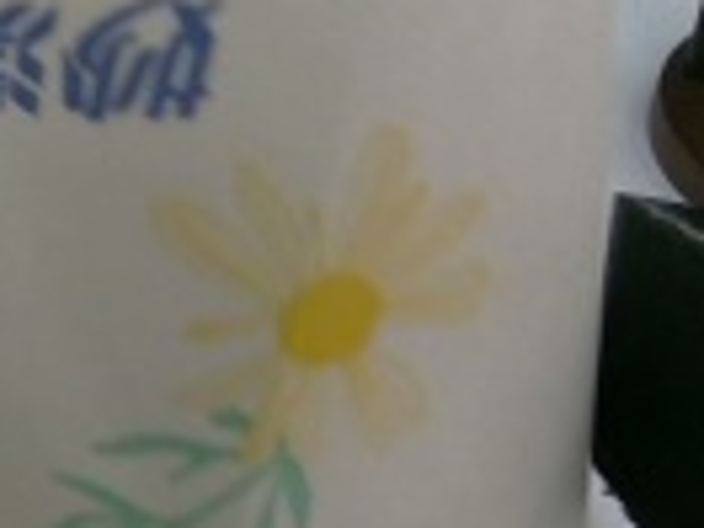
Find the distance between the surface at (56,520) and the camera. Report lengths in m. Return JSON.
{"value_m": 0.076}

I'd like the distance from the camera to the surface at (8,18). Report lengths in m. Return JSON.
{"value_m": 0.064}

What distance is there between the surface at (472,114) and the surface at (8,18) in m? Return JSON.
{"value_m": 0.028}

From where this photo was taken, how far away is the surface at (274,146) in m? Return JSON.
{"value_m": 0.069}

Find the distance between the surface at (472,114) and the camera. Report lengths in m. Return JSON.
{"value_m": 0.074}

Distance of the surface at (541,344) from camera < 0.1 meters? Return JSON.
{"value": true}

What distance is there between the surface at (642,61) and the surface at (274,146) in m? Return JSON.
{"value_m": 0.289}

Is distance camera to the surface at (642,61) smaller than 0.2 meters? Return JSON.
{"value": false}

